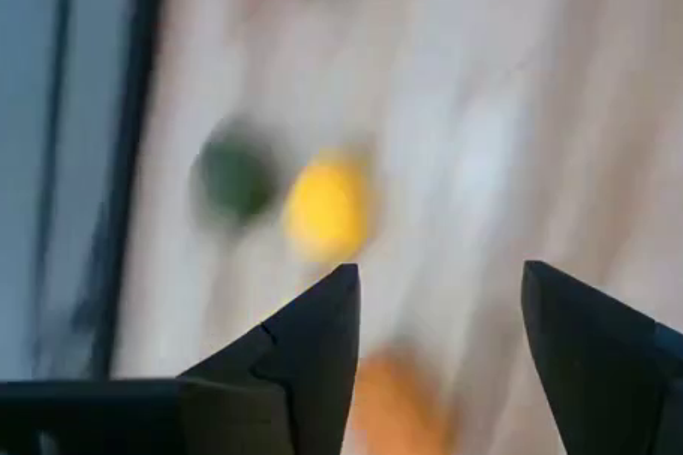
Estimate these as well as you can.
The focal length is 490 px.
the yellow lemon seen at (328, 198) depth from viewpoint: 32 cm.
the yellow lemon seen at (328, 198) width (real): 6 cm.
